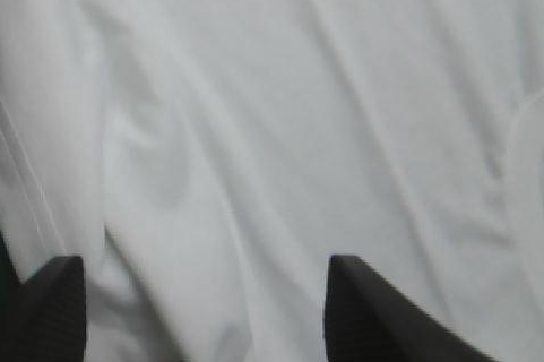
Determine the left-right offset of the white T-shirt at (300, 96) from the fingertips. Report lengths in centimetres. My estimate is 4.5 centimetres right.
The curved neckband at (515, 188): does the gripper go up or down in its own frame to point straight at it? You'd move down.
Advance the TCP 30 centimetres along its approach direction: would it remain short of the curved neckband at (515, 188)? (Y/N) N
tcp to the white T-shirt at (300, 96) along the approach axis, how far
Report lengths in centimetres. Something like 15.6 centimetres.
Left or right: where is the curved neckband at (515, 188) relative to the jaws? Right for the curved neckband at (515, 188).
